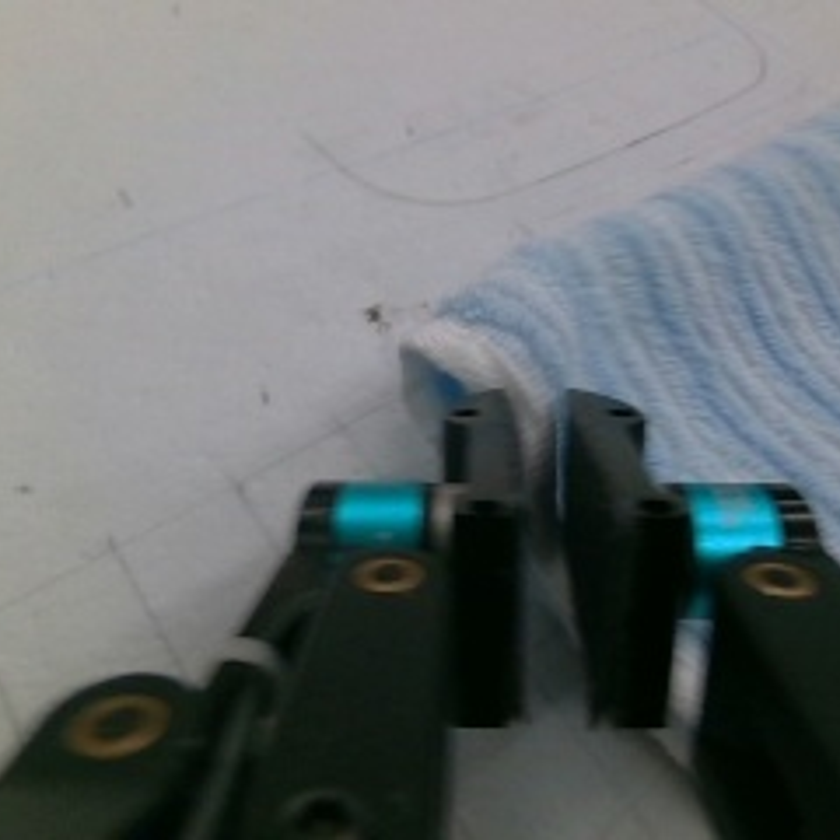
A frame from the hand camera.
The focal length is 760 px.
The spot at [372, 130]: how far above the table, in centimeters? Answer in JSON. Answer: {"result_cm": 0.0}
